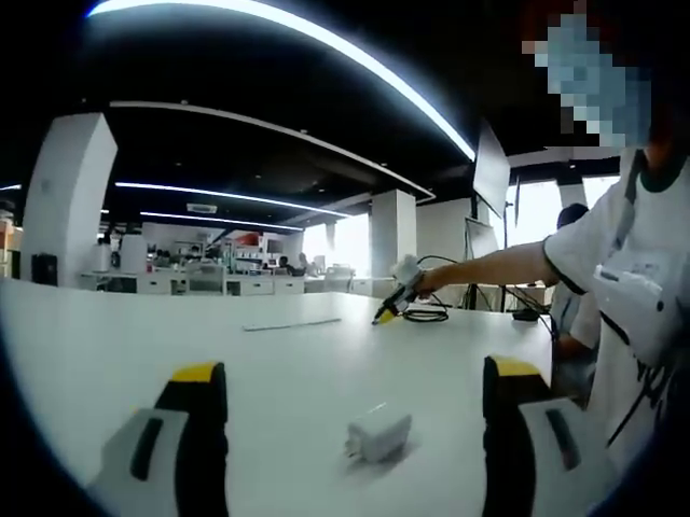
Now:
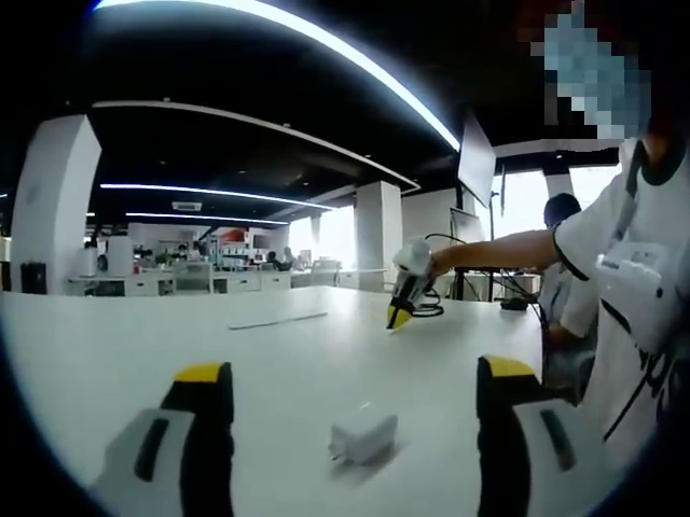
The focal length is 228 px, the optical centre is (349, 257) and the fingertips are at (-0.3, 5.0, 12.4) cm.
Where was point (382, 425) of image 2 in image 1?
[396, 425]
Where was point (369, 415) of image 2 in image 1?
[383, 414]
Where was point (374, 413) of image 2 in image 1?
[389, 413]
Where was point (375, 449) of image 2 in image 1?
[388, 448]
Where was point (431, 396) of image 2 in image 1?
[442, 399]
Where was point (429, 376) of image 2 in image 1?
[440, 380]
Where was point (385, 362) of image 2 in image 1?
[398, 365]
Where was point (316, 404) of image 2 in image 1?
[330, 404]
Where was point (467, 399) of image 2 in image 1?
[476, 402]
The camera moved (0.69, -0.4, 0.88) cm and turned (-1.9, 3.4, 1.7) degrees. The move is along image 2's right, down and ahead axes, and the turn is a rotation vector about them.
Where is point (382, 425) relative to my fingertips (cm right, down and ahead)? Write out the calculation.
Same point in image 1: (396, 425)
Lens distortion: too large to triangulate
Depth ≈ 13.8 cm
Right of the camera ≈ 2.5 cm
Down from the camera ≈ 12.9 cm
From the fingertips = (right, down, depth) - fingertips = (2.5, 12.9, 13.8) - (-0.3, 5.0, 12.4) = (2.8, 7.9, 1.4) cm
If I closed now, would that point be between the fingertips? no
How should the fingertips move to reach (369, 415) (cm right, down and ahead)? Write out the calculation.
Same point in image 1: (383, 414)
Lens distortion: noticeable, but triangulation still works here
With the camera's turn undone = (383, 414) rotated by (1.9, -3.4, -1.7) degrees = (373, 401)
Shift in y = 401 - 415 = -14 px
Pixels from centre = 401 - 257 = 144 px
Depth = (focal length × move down - pixels from centre × move ahead) / shift = (228 × (-0.4) - 144 × 0.88) / (-14) = (-91.2 - 126.72) / (-14) = -217.92 / (-14) = 15.6 cm
Right of the camera ≈ 1.6 cm
Down from the camera ≈ 13.1 cm
From the fingertips = (right, down, depth) - fingertips = (1.6, 13.1, 15.6) - (-0.3, 5.0, 12.4) = (1.9, 8.1, 3.2) cm
If I closed now, would that point be between the fingertips? no
